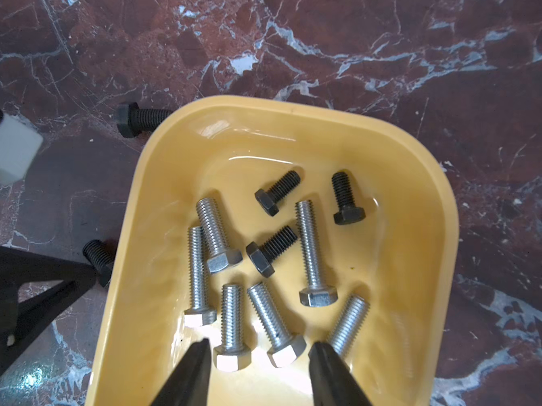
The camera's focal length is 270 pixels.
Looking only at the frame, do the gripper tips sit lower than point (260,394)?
No.
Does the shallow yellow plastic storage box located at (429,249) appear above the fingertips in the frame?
Yes.
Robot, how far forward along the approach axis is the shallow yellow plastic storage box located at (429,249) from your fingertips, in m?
I'd say 0.046 m.
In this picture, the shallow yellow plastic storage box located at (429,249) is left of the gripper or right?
Right, as far as I can tell.
